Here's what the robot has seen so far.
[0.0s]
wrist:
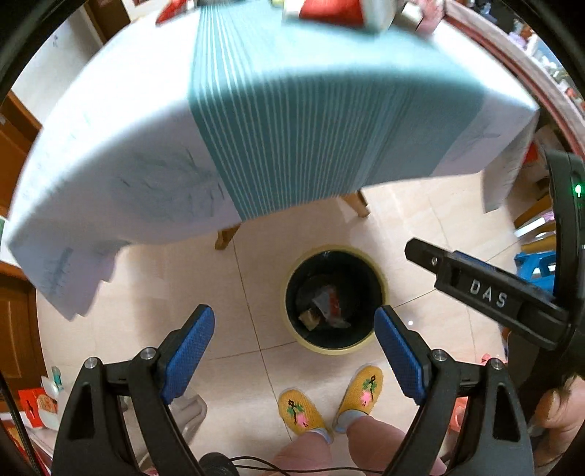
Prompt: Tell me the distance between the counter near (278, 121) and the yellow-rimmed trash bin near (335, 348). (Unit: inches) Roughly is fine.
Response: approximately 18 inches

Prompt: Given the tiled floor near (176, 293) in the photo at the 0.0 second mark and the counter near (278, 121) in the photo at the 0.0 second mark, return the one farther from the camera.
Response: the tiled floor

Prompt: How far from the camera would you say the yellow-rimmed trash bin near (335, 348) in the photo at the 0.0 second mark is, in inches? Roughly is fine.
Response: approximately 18 inches

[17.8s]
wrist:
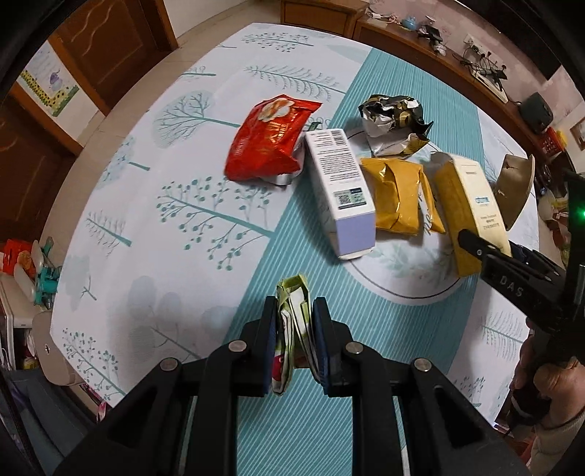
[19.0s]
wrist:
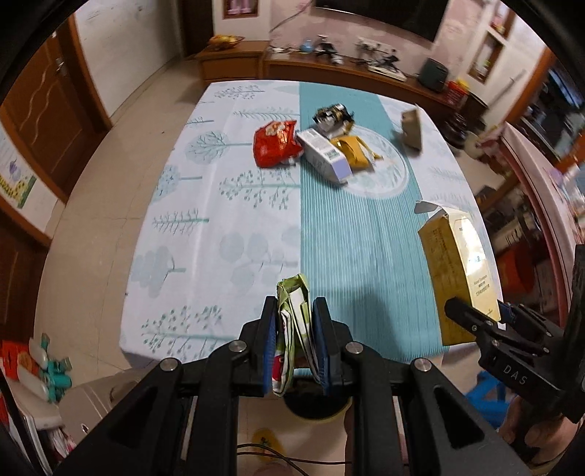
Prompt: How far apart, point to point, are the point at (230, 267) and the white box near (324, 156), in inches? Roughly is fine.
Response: approximately 8 inches

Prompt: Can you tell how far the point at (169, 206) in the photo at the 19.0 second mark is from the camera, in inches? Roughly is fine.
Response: approximately 12 inches

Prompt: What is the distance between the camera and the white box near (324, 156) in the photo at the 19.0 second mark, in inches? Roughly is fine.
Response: approximately 13 inches

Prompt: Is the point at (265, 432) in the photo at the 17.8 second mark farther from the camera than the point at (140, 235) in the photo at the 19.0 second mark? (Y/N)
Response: N

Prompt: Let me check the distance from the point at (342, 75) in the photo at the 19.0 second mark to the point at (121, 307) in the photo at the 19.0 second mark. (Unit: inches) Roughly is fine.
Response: approximately 80 inches

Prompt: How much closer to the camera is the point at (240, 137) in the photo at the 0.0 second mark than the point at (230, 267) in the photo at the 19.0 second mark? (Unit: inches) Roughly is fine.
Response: 6 inches

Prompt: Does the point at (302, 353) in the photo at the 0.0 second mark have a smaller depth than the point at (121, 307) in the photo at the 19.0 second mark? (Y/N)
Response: Y

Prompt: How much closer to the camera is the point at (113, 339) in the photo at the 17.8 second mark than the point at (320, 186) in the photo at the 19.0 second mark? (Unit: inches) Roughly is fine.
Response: 7 inches

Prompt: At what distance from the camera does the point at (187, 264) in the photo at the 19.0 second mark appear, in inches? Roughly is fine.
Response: approximately 11 inches

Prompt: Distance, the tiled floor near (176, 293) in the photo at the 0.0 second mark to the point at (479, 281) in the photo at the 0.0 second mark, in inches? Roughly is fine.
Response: approximately 32 inches

